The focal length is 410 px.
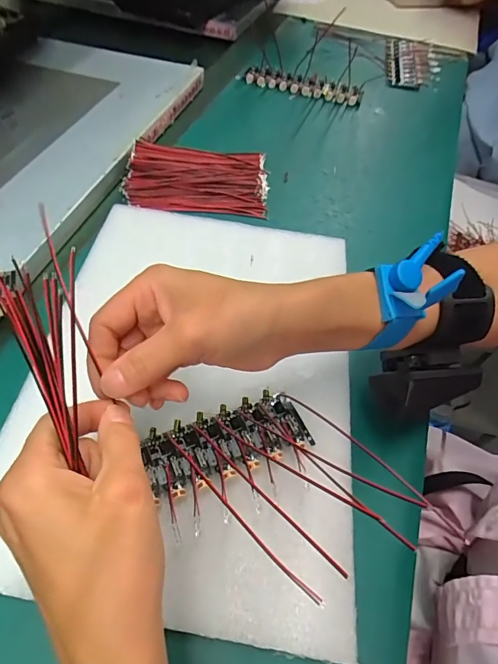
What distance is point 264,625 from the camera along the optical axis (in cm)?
20.0

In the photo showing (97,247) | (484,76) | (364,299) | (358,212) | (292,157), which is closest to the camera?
(364,299)

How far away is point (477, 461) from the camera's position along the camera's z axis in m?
0.393

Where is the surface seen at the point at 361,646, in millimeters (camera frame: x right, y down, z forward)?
(56, 159, 204)

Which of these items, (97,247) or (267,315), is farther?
(97,247)

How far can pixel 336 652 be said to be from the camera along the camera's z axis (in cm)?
19.8

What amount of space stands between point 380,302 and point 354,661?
0.179m

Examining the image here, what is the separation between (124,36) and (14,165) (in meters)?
0.459

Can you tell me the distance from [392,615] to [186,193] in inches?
14.69

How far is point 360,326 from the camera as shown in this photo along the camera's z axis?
225mm

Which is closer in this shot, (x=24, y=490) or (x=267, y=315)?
(x=24, y=490)

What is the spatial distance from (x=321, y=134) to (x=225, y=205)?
0.215 metres

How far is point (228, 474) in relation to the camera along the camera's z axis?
0.237m

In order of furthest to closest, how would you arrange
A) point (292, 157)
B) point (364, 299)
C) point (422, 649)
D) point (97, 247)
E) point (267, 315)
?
point (292, 157), point (97, 247), point (422, 649), point (364, 299), point (267, 315)

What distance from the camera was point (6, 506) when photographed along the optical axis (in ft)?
0.445

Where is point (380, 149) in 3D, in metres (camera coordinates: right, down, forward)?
(0.156, -0.219, 0.526)

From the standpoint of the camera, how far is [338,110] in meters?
0.572

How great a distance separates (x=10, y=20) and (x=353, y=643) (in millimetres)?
741

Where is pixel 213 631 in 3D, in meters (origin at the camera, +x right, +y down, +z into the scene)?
(-0.018, 0.150, 0.196)

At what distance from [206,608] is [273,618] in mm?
34

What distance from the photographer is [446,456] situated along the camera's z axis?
1.347 ft

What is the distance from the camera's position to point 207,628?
19.6cm

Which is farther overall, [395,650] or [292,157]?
[292,157]
